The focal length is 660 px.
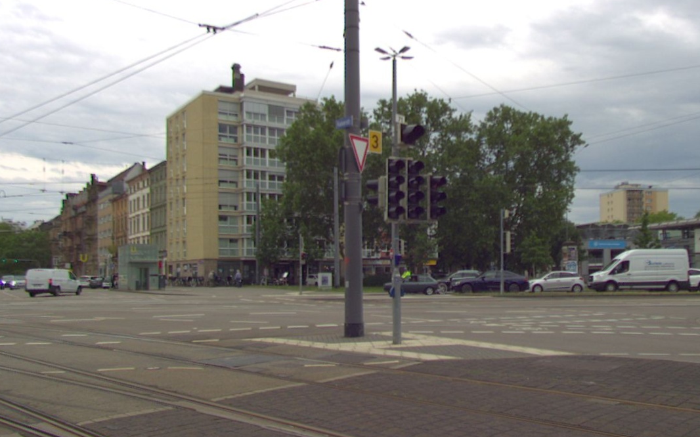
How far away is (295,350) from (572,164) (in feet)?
211

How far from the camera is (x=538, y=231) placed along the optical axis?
67.5 metres

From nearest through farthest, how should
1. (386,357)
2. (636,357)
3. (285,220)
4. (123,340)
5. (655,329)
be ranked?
(636,357), (386,357), (123,340), (655,329), (285,220)

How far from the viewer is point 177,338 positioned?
47.6 ft

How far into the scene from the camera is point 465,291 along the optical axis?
1520 inches

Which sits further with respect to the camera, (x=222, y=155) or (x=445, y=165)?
(x=222, y=155)

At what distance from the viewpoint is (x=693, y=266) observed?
3781cm

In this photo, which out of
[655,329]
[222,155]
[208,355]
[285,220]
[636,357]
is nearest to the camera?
[636,357]

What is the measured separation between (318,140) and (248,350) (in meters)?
53.2

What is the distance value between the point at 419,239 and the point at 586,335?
41010mm

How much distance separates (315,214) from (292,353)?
190 feet

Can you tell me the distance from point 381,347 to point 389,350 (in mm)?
551

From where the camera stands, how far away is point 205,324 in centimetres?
1790

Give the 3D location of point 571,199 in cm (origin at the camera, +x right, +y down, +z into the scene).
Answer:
(2209, -183, 6421)

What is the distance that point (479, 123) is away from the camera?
71.6 meters

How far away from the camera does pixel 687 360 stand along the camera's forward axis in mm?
9161

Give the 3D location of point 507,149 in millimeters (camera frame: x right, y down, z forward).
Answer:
(16343, -6927, 67068)

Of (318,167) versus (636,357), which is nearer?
(636,357)

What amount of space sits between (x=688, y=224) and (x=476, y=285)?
160 ft

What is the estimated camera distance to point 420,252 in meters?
55.2

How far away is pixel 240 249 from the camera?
3188 inches

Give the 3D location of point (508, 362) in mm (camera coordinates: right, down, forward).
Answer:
(2367, 2081, 9521)

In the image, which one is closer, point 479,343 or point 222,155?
point 479,343
